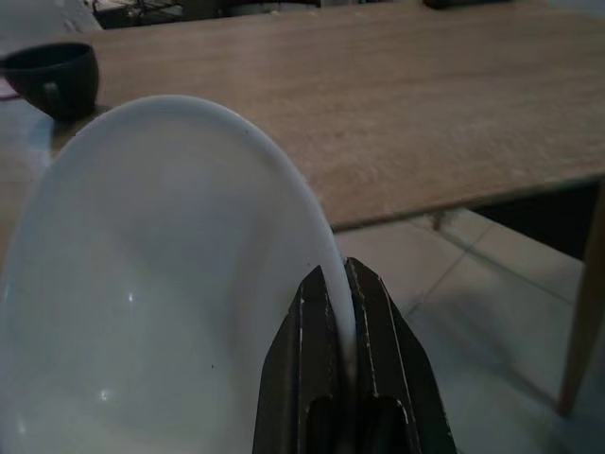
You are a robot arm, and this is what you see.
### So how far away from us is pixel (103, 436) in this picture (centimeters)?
13.6 centimeters or so.

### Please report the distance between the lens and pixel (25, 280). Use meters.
Pixel (25, 280) sits about 0.147 meters away.

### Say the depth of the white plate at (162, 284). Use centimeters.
About 14.1 centimeters.

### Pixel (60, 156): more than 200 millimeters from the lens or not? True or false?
False.

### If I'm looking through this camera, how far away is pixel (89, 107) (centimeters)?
Somewhere near 42.8 centimeters.

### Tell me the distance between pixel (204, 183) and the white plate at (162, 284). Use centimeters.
It comes to 4.4 centimeters.

